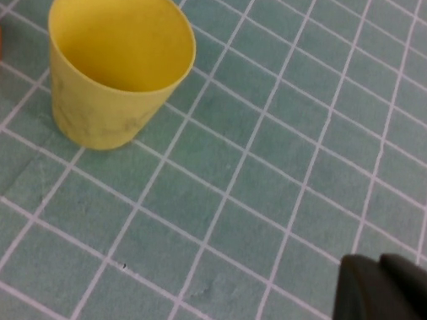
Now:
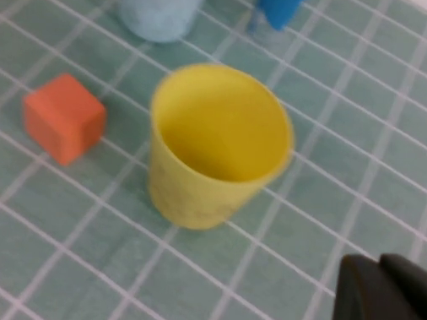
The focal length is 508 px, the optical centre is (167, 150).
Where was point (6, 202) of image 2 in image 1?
out of view
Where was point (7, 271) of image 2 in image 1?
out of view
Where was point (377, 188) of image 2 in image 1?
[281, 105]
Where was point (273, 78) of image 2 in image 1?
[182, 0]
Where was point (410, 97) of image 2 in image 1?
[314, 19]
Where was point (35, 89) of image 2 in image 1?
out of view
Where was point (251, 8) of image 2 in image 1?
out of view
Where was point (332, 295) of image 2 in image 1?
[236, 203]
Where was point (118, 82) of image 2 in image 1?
[17, 3]
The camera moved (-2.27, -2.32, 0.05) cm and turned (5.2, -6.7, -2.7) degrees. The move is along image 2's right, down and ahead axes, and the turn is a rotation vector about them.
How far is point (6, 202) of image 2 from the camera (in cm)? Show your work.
In image 1: out of view, so can't triangulate
Depth ≈ 32.4 cm
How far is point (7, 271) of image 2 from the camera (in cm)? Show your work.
In image 1: out of view, so can't triangulate
Depth ≈ 30.3 cm
